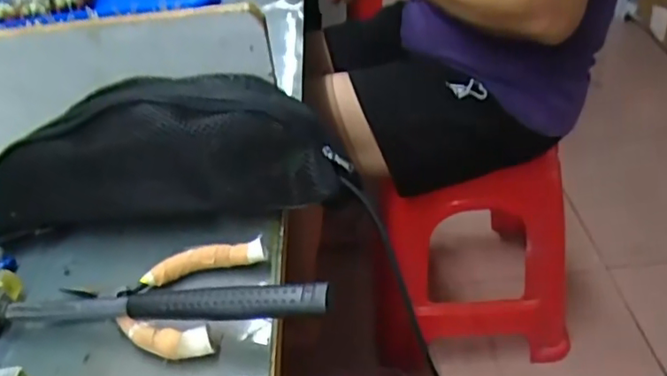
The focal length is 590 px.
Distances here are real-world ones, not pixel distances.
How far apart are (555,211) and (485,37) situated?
37.7cm

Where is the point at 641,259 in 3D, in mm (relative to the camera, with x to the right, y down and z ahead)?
(760, 176, 1431)

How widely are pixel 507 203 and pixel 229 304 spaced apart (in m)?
0.738

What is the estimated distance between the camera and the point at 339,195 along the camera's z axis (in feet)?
1.429

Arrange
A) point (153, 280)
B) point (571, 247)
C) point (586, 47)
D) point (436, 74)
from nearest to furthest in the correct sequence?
point (153, 280)
point (586, 47)
point (436, 74)
point (571, 247)

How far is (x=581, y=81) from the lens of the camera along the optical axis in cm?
83.1

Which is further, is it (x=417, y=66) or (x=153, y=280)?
(x=417, y=66)

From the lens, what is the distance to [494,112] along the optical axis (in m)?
0.887

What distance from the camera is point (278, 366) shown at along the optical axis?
35.1cm

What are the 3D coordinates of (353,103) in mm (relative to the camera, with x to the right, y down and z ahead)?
(32, -132, 920)

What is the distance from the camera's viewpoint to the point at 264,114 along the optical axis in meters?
0.417

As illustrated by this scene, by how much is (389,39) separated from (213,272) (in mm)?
650

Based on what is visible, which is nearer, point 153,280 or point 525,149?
point 153,280

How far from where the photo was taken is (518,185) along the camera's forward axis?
0.964m

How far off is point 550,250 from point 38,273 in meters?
0.876

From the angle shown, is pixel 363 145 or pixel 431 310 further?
pixel 431 310

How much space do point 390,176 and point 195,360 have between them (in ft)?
2.038

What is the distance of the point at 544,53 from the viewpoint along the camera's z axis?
0.773 meters

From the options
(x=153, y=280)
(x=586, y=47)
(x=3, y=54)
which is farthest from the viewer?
(x=586, y=47)

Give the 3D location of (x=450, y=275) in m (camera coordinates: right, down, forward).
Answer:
(0.278, 0.207, 1.387)

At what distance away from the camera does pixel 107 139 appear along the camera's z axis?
0.433 meters

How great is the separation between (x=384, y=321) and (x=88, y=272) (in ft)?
2.647

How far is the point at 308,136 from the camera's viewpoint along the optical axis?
0.430 metres
